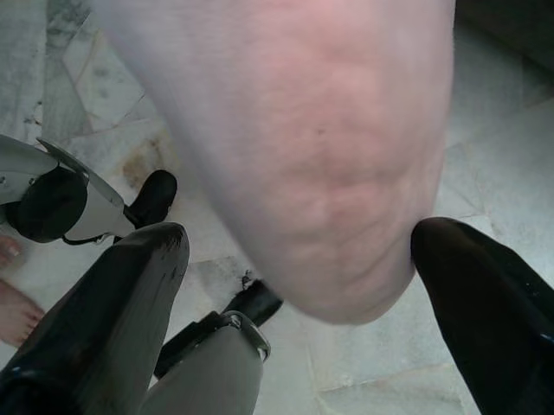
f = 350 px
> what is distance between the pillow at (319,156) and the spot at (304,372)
631 millimetres
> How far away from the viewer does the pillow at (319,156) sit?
71 millimetres
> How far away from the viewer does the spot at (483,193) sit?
625 millimetres
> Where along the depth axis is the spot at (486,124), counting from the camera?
642 millimetres
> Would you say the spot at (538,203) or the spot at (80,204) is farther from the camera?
The spot at (538,203)
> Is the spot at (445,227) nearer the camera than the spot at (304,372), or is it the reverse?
The spot at (445,227)
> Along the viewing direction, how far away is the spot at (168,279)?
85 millimetres
